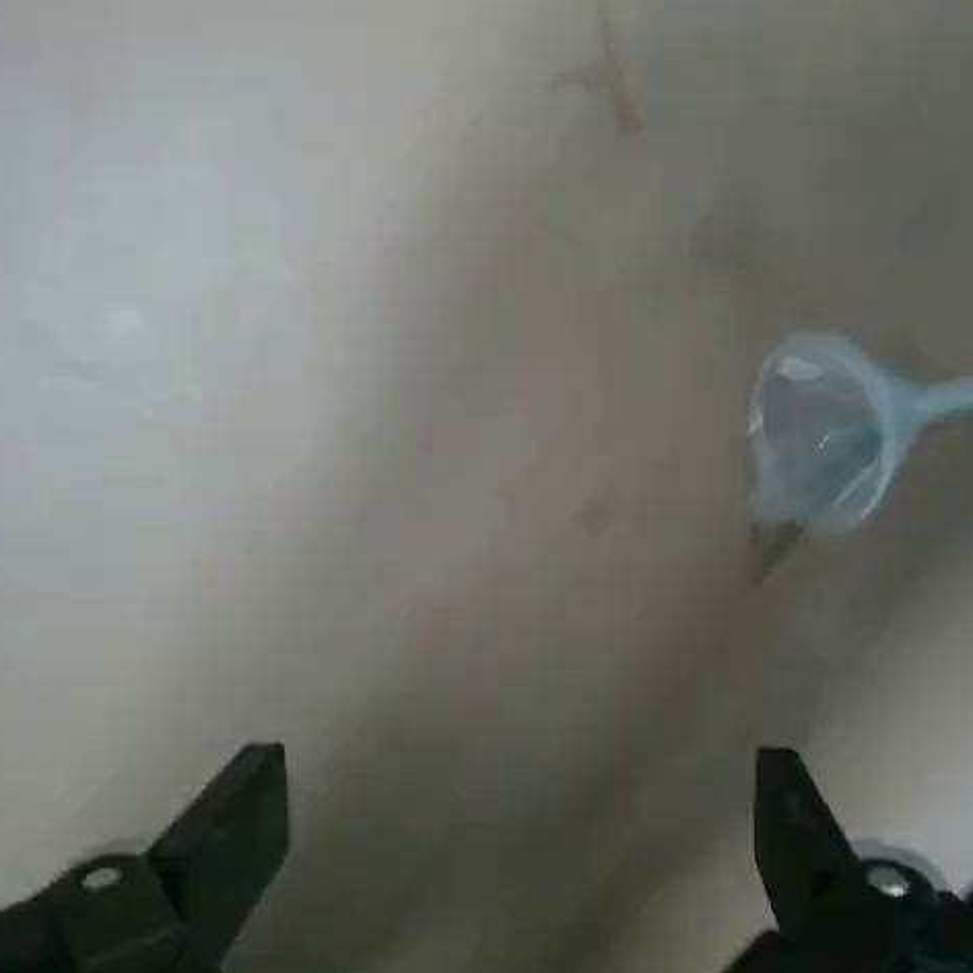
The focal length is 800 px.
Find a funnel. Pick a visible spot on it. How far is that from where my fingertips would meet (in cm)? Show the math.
Where the fingertips would meet: at (526, 759), depth ≈ 15.6 cm
Funnel: at (833, 427), depth ≈ 41.2 cm
Ahead = object depth - fingertip depth = 41.2 - 15.6 = 25.6 cm
Right of the fingertips ≈ 14.5 cm
Down from the fingertips ≈ -8.8 cm
Distance = sqrt(ahead^2 + right^2 + down^2) = sqrt(25.6^2 + 14.5^2 + (-8.8)^2) = 30.7 cm
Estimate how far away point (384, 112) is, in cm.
33.0
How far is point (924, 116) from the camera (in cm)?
35.6
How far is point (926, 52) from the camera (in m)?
0.35
